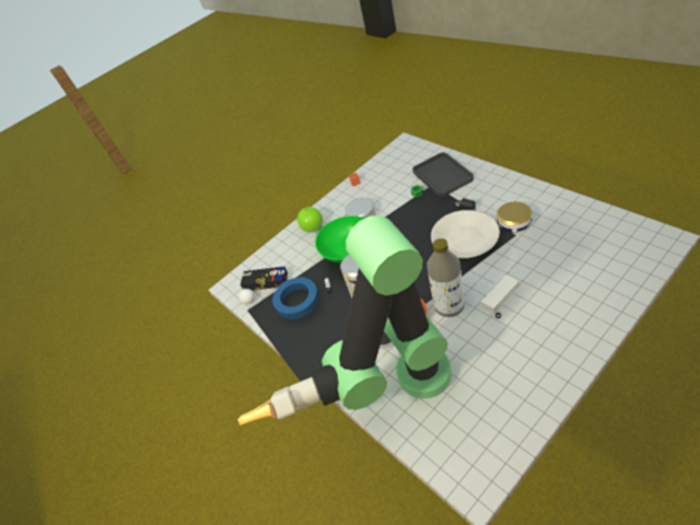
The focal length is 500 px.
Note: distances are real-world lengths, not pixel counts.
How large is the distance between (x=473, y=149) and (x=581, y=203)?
60.52 inches

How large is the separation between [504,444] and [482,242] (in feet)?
1.690

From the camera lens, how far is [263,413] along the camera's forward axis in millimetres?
853

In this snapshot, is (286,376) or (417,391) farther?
(286,376)

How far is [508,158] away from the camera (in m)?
2.625

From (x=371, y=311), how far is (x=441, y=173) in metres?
0.804

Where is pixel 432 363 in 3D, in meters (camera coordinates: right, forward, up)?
(0.157, 0.953, -0.192)

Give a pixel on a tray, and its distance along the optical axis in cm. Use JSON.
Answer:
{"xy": [443, 174], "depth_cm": 147.7}

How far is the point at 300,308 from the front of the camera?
4.033 feet

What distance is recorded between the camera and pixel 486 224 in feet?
4.226

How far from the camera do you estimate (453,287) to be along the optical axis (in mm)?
1067

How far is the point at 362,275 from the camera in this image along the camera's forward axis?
2.547 feet

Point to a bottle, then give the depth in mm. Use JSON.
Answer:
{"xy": [445, 280], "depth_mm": 1048}

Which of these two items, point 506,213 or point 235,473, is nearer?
point 506,213

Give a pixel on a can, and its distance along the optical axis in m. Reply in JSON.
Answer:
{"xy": [360, 208], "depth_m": 1.414}

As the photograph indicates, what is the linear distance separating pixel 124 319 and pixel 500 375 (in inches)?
80.25

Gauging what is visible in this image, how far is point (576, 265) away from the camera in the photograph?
1.157 meters

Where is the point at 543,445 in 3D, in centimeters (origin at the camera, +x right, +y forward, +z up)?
(35.0, 91.0, -33.2)

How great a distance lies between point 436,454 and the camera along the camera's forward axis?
0.944 m

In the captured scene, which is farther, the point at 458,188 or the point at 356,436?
the point at 356,436
